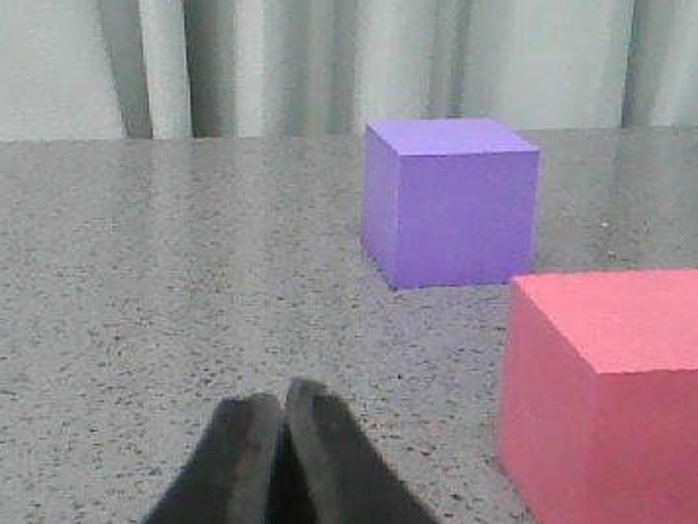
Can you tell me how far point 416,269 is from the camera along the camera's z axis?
41.9 cm

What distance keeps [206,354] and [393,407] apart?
7.5cm

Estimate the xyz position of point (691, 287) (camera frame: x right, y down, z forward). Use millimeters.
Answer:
(95, 7, 281)

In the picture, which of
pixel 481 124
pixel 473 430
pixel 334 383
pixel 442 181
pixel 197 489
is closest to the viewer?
pixel 197 489

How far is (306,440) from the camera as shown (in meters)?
0.110

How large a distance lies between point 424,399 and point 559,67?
0.415 metres

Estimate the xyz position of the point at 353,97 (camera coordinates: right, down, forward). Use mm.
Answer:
(3, -115, 674)

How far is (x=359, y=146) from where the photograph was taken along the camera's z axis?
2.100ft

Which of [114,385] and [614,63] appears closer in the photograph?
[114,385]

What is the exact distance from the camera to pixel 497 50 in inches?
26.98

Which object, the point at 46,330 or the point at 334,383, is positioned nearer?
the point at 334,383

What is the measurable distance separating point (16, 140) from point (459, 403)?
0.407 m

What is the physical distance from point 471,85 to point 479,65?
0.60 inches

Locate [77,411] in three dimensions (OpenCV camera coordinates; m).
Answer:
(-0.090, 0.050, 0.317)

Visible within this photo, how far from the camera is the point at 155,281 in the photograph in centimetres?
41.9

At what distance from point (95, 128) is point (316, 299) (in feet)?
0.941

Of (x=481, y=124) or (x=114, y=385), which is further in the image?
(x=481, y=124)

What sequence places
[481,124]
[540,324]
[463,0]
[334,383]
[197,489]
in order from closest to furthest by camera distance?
[197,489] → [540,324] → [334,383] → [481,124] → [463,0]

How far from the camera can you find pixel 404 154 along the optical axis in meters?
0.399

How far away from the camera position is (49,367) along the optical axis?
0.343 meters

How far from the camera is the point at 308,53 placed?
2.167 ft

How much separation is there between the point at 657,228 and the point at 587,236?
4.1 cm

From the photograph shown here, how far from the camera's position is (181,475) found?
99 mm
